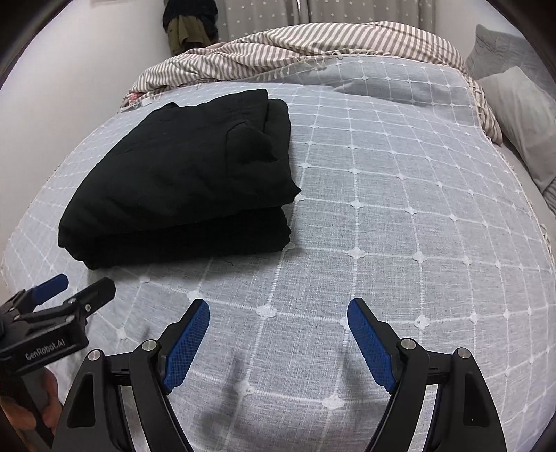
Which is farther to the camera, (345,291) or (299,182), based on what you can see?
(299,182)

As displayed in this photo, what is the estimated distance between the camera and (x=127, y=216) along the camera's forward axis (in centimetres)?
16.4

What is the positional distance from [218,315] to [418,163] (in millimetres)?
376

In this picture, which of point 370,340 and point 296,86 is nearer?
point 370,340

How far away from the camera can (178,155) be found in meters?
0.162

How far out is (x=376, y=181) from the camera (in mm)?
268

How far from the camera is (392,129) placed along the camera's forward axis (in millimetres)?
364

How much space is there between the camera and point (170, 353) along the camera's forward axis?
67 millimetres

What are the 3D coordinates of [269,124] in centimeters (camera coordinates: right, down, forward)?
(-1.2, -14.8, 24.1)

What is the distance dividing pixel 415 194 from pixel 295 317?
233mm

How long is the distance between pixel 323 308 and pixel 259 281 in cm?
6.4

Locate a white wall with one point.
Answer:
[70, 70]

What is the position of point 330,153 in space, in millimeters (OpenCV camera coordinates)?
(83, -142, 315)

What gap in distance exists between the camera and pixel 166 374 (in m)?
0.059

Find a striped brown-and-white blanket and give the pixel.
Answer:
(295, 45)

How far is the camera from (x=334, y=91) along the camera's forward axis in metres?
0.529

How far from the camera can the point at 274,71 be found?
22.65 inches

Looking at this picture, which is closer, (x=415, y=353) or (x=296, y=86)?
(x=415, y=353)

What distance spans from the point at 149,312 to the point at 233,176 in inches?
6.37
